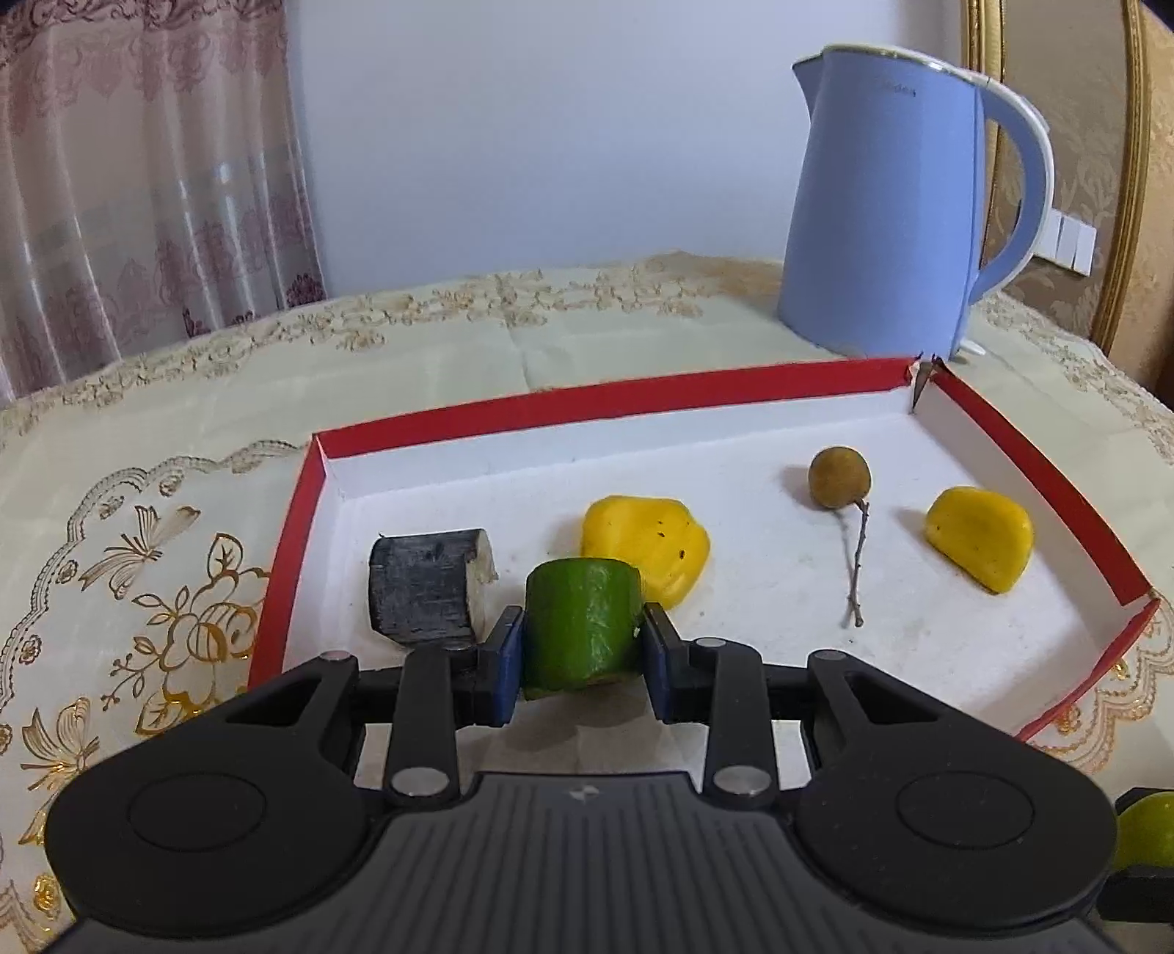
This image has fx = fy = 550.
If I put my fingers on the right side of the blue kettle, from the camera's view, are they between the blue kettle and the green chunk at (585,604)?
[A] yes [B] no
B
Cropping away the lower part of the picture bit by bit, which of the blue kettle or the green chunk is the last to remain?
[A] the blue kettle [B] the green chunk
A
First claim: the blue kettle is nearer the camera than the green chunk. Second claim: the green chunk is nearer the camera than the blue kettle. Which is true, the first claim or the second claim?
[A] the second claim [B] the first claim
A
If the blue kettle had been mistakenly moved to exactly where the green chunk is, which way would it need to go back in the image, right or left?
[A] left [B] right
B
